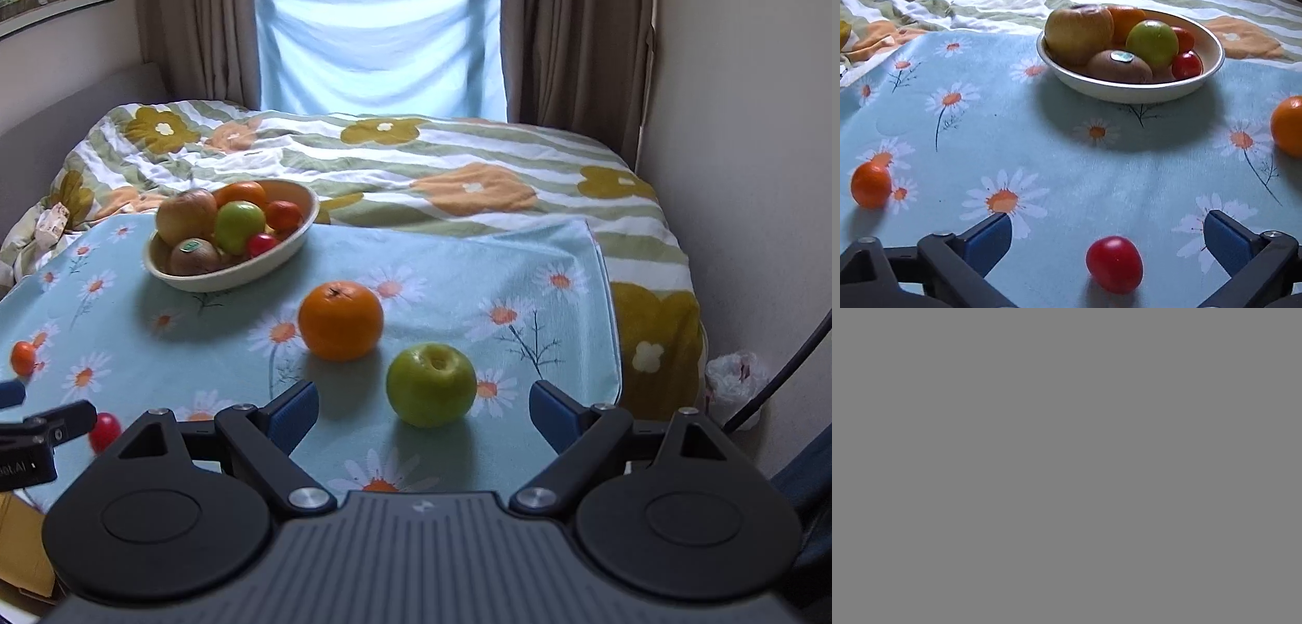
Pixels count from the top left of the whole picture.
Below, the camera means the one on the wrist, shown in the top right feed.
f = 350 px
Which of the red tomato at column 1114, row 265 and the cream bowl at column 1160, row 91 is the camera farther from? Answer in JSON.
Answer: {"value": "cream bowl"}
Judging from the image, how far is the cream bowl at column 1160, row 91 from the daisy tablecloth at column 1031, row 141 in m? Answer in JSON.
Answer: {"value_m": 0.119}
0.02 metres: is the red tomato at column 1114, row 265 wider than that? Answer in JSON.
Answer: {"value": true}
